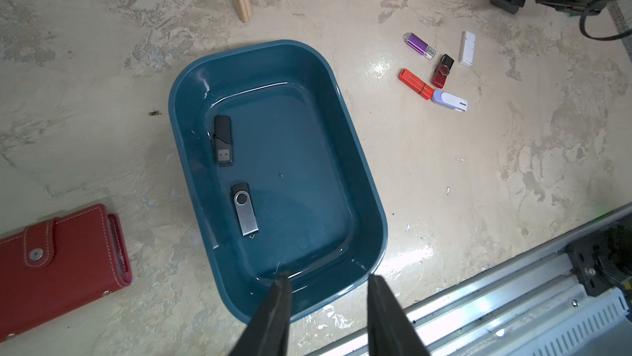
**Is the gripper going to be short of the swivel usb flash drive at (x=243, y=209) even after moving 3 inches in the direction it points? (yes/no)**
yes

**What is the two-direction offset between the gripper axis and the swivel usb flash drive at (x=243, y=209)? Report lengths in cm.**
Move the gripper 9.7 centimetres to the left and 8.6 centimetres down.

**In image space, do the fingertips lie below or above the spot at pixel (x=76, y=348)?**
In the photo, the fingertips are above the spot at pixel (x=76, y=348).

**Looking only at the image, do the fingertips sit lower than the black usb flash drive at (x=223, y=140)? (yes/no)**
Yes.

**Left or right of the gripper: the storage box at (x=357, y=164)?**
Right, as far as I can tell.

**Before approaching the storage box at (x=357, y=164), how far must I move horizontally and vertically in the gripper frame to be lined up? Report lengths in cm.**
To center the storage box at (x=357, y=164) on the tool axis, the gripper moves 2.7 centimetres to the right and 4.5 centimetres down.

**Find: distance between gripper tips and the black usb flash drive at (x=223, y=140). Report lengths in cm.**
It measures 22.8 centimetres.

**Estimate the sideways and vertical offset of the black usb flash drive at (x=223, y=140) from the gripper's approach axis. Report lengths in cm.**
To center the black usb flash drive at (x=223, y=140) on the tool axis, the gripper moves 12.5 centimetres to the left and 2.7 centimetres down.

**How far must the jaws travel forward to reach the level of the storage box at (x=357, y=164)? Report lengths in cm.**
16.7 centimetres.

